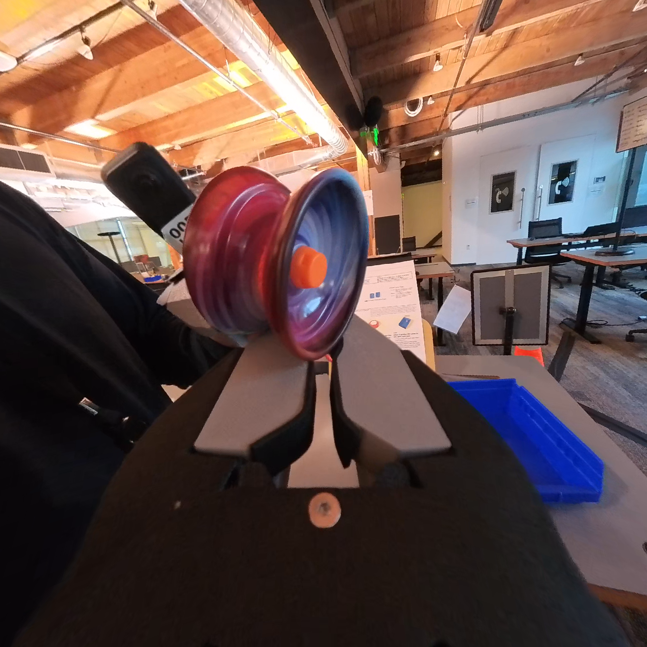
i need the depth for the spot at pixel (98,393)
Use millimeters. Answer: 290
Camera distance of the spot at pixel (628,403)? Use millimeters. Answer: 1750
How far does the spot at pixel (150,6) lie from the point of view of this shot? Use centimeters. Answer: 236.4
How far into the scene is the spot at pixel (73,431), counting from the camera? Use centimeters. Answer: 26.2
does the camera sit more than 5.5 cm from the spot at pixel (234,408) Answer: Yes.
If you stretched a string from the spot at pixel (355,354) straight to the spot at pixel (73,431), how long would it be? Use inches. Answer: 12.5
